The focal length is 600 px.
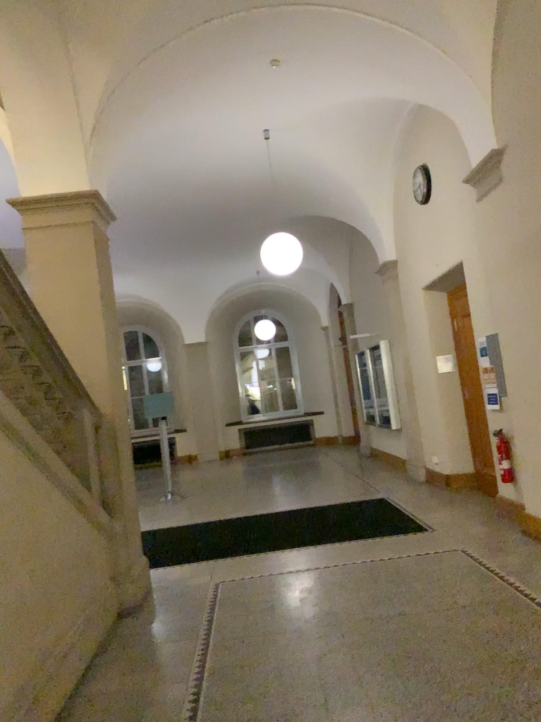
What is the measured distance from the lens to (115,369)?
4.89 meters

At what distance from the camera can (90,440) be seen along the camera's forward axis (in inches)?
177

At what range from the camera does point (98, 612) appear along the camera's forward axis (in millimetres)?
4027

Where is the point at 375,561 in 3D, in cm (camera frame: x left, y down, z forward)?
(-85, 168, 486)

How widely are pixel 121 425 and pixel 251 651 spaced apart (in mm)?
2095

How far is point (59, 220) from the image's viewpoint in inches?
189

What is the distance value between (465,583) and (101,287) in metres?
3.54

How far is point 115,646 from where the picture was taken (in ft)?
12.6

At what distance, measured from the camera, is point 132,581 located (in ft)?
15.9

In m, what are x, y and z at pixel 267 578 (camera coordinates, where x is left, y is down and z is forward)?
(0.01, 1.80, 4.80)

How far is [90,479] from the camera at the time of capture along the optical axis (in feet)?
14.6

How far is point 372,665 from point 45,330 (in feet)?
9.14

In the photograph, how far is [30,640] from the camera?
292 cm

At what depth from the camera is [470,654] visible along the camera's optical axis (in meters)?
3.16

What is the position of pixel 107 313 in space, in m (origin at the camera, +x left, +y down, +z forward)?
(1.31, -0.32, 4.87)
